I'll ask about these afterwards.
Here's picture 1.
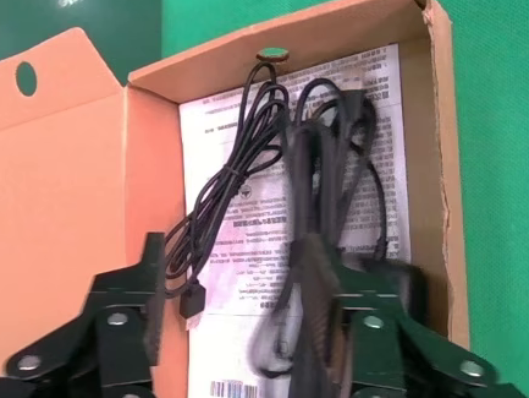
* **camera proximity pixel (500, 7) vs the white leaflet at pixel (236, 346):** pixel (500, 7)
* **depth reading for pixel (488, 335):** 244mm
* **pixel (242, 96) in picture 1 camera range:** 308mm
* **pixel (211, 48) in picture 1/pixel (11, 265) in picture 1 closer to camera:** pixel (211, 48) in picture 1
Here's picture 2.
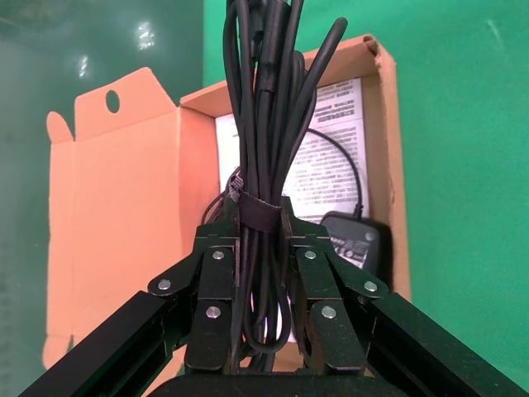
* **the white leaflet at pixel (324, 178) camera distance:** 274mm
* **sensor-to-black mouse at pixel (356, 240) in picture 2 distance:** 247mm
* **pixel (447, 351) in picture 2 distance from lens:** 87mm
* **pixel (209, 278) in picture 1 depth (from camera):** 311mm
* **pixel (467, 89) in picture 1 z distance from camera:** 258mm
